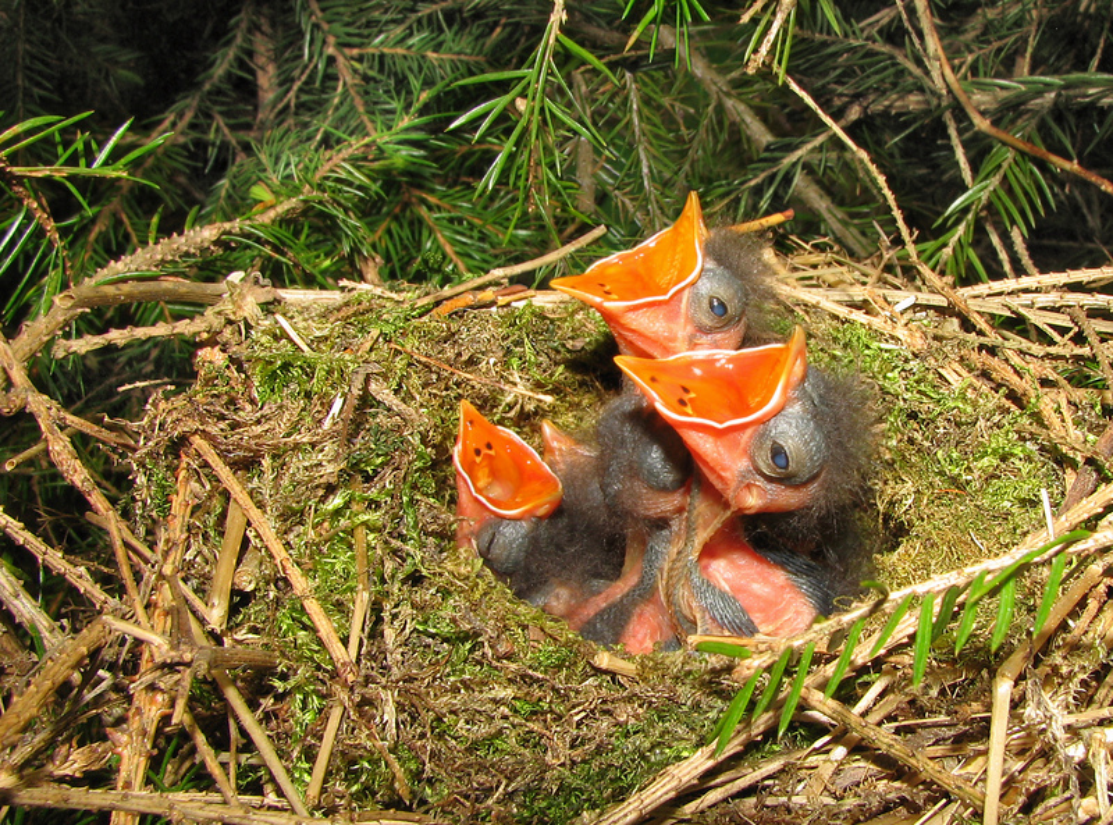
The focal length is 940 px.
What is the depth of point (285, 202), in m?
0.203
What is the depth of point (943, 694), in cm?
17.2
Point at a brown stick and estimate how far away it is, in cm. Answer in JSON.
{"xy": [281, 561], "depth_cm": 17.6}
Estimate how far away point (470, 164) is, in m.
0.240
